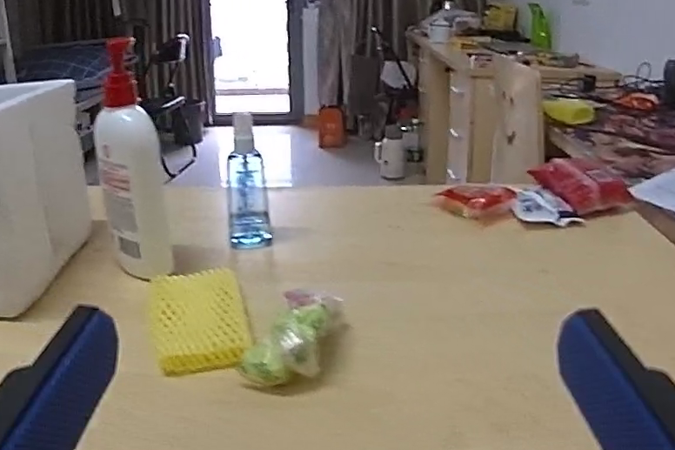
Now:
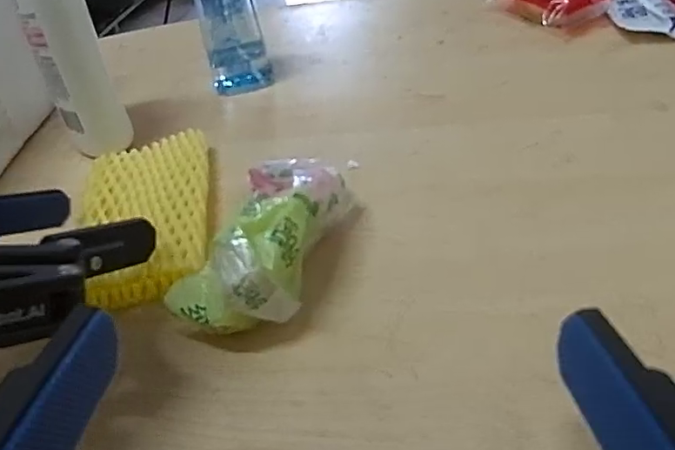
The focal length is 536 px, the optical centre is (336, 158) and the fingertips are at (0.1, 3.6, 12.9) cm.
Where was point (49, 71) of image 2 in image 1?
[120, 209]
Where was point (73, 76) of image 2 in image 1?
[145, 216]
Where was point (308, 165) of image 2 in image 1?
[321, 292]
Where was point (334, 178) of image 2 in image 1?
[337, 302]
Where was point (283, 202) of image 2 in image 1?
[314, 308]
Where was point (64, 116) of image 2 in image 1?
[123, 244]
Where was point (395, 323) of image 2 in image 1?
[378, 383]
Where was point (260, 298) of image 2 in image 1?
[304, 358]
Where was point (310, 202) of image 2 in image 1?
[328, 311]
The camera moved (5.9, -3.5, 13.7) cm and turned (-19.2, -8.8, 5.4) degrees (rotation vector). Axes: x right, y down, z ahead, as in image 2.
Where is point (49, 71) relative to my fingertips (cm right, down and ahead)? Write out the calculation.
In image 1: (120, 209)
Lens distortion: too large to triangulate
Depth by eye ≈ 27.8 cm
Right of the camera ≈ -16.8 cm
Down from the camera ≈ -5.1 cm
From the fingertips = (right, down, depth) - fingertips = (-16.8, -5.1, 27.8) - (0.1, 3.6, 12.9) = (-16.9, -8.7, 14.9) cm
Between the fingers? no
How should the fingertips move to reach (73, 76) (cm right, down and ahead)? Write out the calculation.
In image 1: (145, 216)
Lens distortion: too large to triangulate
Depth by eye ≈ 27.4 cm
Right of the camera ≈ -14.9 cm
Down from the camera ≈ -4.7 cm
From the fingertips = (right, down, depth) - fingertips = (-14.9, -4.7, 27.4) - (0.1, 3.6, 12.9) = (-15.0, -8.3, 14.5) cm
Between the fingers? no
